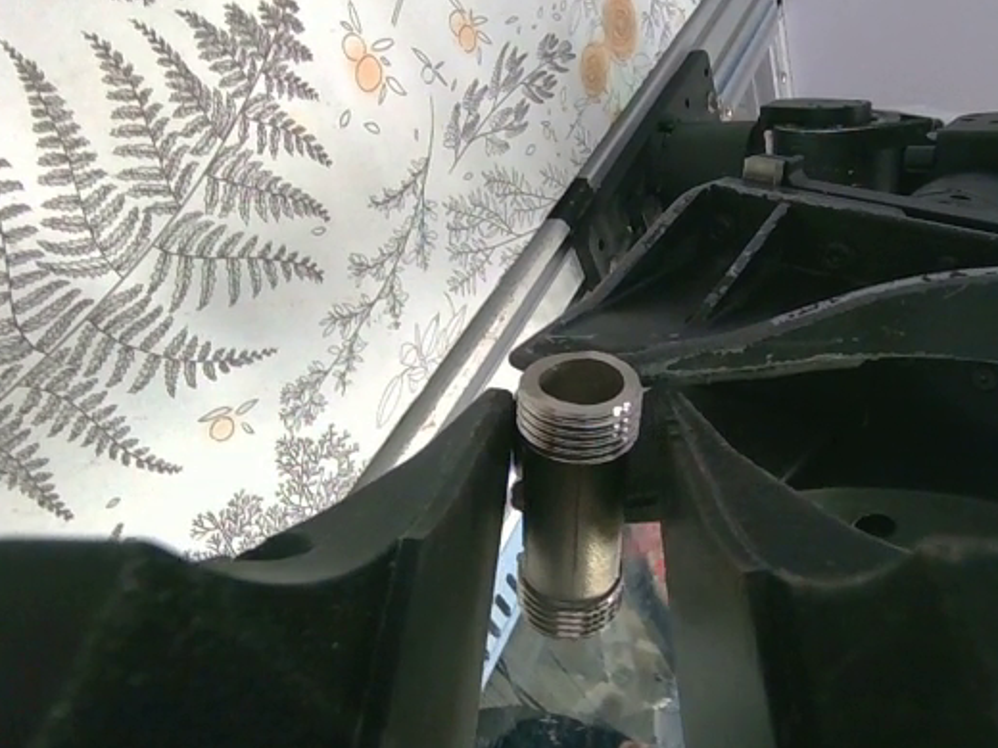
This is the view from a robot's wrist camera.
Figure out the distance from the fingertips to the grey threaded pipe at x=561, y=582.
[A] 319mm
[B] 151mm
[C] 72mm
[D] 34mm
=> [D]
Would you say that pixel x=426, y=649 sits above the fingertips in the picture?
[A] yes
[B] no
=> [B]
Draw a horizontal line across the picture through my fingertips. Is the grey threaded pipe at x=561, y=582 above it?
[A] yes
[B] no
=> [B]
